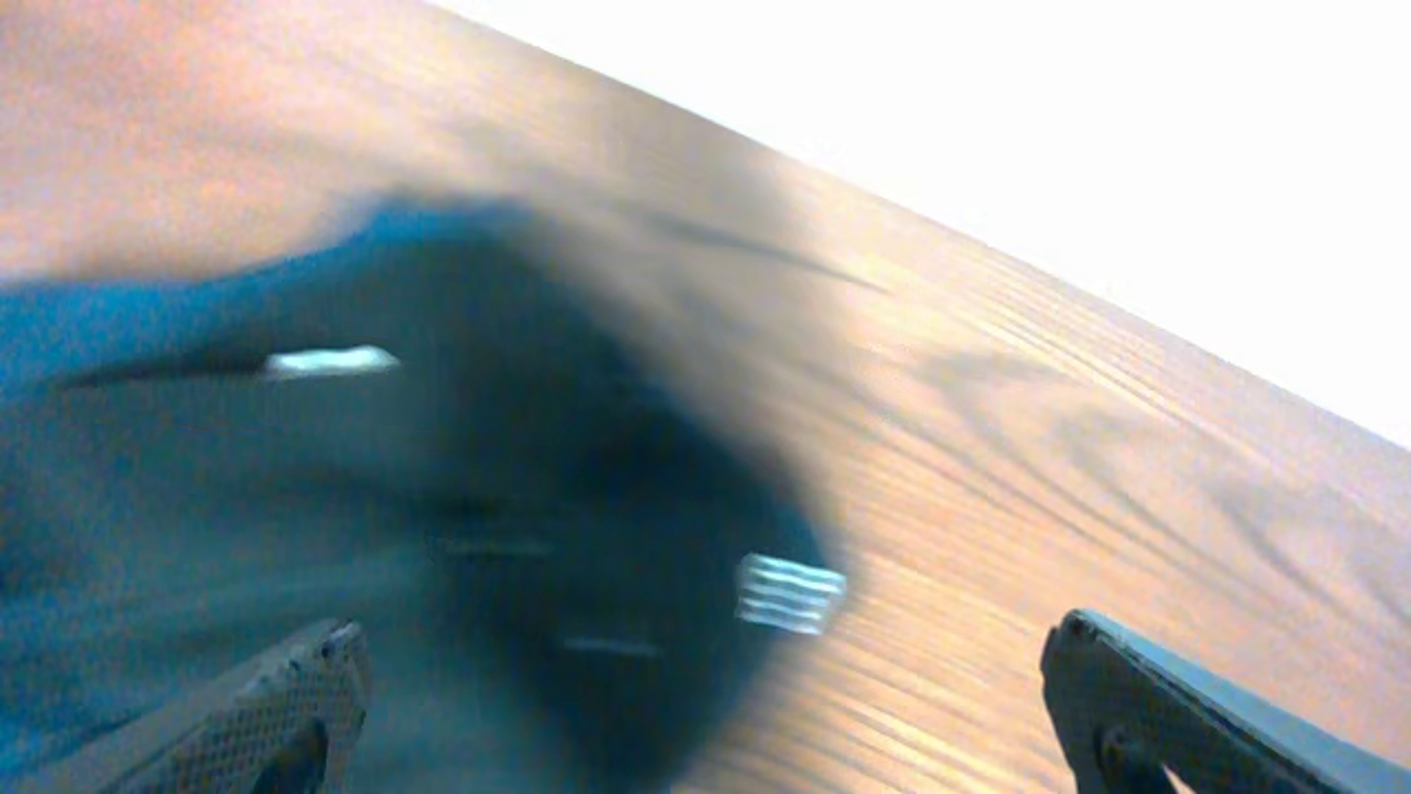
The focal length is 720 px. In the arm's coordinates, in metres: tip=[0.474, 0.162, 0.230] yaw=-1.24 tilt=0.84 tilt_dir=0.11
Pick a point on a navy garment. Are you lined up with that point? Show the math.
Navy garment: pixel (481, 499)
Spot straight below the gripper: (576, 658)
Error right in the picture ≈ -0.048 m
Error up in the picture ≈ 0.067 m
Picture right, in the arm's axes = (cos(yaw), sin(yaw)) = (cos(-1.24), sin(-1.24)) = (0.325, -0.946)
Picture up, in the arm's axes = (-sin(yaw), cos(yaw)) = (0.946, 0.325)
Move = error right × picture right + error up × picture up = -0.048 × (0.325, -0.946) + 0.067 × (0.946, 0.325) = (0.048, 0.067) m
Target = tip + move = (0.474, 0.162) + (0.048, 0.067) = (0.522, 0.229) m
Length of the move = √(0.048² + 0.067²) = 0.082 m
Lined up (within 0.02 m)? 0.082 ≥ 0.02, so no
